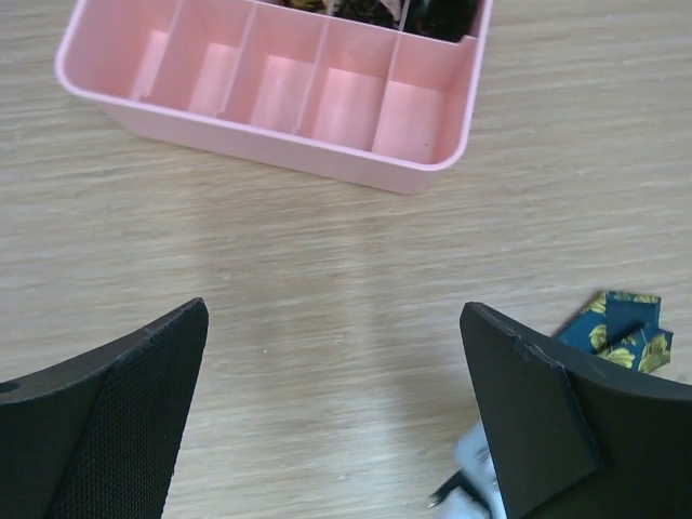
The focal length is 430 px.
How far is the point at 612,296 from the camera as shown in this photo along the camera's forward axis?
366 mm

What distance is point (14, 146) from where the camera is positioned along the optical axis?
38.4 cm

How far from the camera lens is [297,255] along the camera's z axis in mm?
370

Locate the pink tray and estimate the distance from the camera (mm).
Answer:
(270, 141), 313 mm

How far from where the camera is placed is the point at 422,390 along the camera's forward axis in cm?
35.0

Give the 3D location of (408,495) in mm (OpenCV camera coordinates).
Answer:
(49, 186, 335)

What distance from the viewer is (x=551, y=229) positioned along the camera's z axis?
378 millimetres

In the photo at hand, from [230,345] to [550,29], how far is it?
1.409ft

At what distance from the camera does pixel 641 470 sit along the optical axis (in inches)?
2.54

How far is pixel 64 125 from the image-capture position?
389 mm

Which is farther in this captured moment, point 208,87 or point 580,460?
point 208,87

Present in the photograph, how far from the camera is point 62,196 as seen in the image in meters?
0.376

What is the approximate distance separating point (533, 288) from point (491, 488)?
24.1cm

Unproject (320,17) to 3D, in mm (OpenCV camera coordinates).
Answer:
(-21, -196, 339)

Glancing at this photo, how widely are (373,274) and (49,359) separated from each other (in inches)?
11.03

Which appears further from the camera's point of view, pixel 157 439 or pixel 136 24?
pixel 136 24

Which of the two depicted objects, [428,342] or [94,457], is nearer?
[94,457]

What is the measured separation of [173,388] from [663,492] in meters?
0.113
